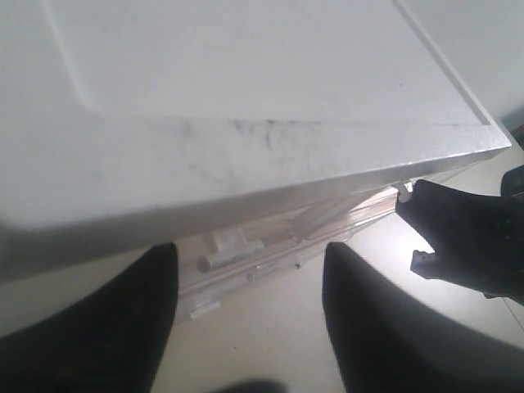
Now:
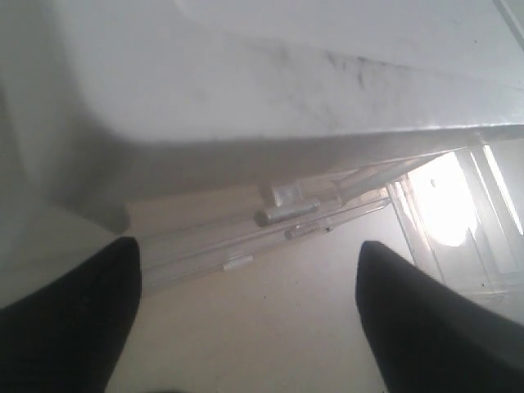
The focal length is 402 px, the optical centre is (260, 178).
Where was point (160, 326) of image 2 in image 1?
hidden
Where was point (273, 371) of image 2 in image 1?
out of view
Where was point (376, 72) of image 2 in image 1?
[285, 131]
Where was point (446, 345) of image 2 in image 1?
on the gripper
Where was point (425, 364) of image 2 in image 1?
on the gripper
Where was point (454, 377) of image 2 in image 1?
on the gripper
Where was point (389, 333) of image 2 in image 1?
on the gripper
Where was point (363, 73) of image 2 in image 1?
[271, 134]
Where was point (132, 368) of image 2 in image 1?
out of view
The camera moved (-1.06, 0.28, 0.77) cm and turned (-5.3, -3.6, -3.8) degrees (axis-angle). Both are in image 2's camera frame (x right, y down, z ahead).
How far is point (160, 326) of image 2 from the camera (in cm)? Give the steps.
In image 1: hidden, so can't triangulate
Estimated depth ≈ 28.2 cm
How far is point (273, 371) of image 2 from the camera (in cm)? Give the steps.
In image 1: out of view, so can't triangulate
Estimated depth ≈ 31.9 cm
